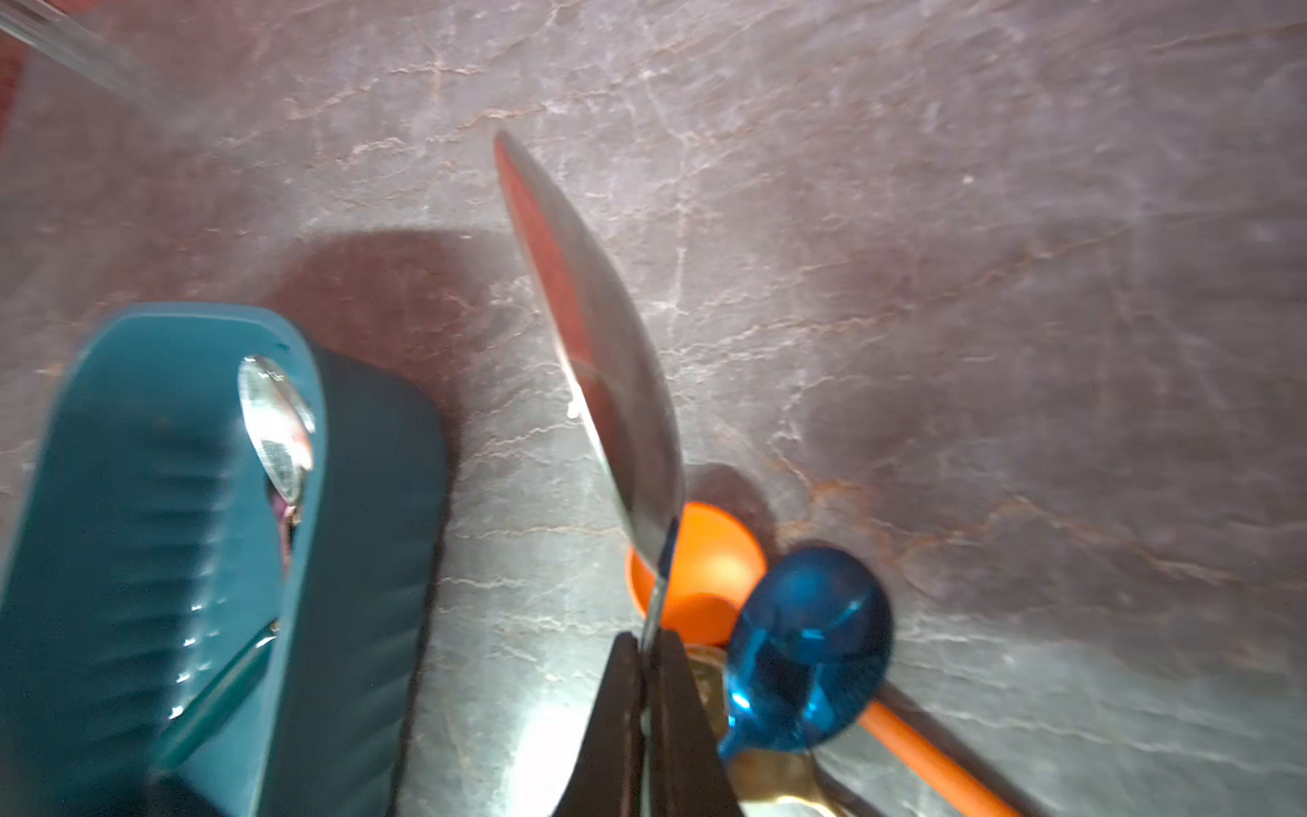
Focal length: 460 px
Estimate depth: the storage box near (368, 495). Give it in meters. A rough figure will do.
Close to 0.15 m.
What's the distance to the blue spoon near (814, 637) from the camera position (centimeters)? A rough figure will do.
About 13 cm.
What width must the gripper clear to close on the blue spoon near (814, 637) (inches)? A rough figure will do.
Close to 2 in.
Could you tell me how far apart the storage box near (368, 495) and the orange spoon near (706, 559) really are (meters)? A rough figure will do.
Looks like 0.11 m.
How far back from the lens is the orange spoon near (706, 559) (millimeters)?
Roughly 152 mm.
